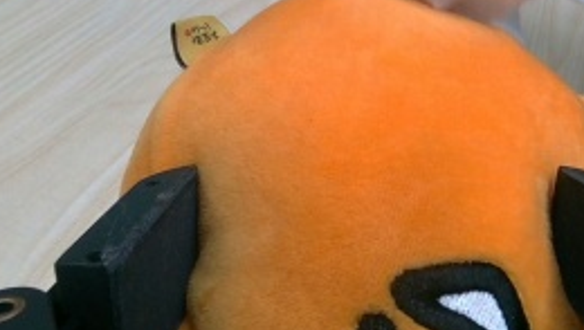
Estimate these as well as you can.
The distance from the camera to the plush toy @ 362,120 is 8 cm.
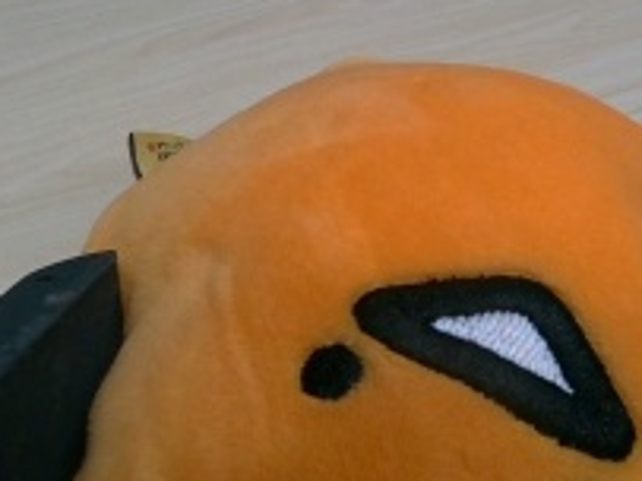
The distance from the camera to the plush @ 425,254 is 8 cm.
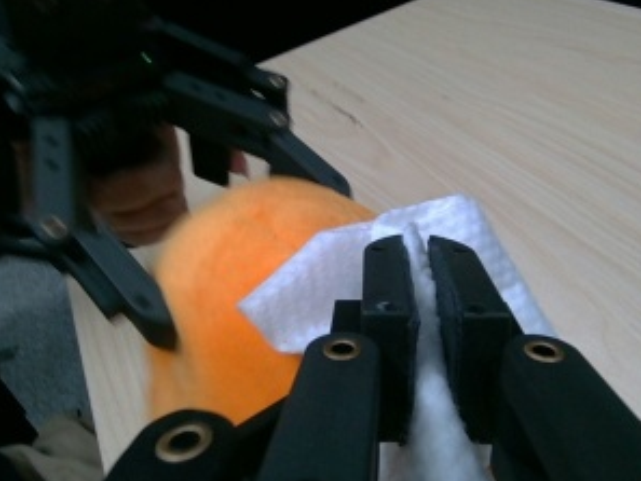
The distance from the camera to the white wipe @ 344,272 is 11 cm.
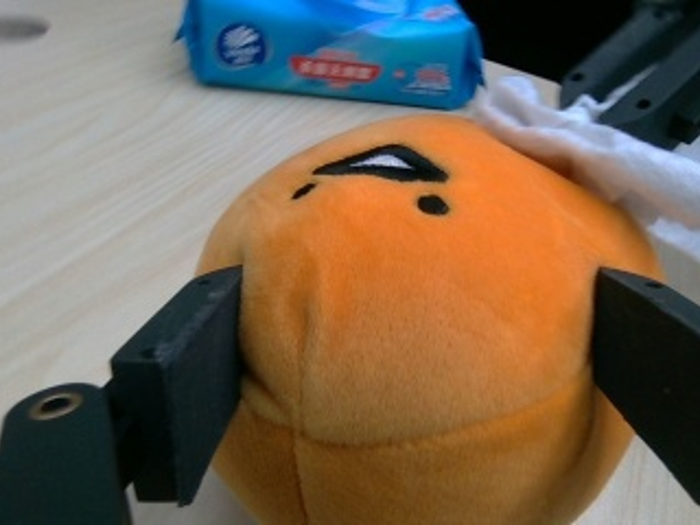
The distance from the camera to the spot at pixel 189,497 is 7 cm.
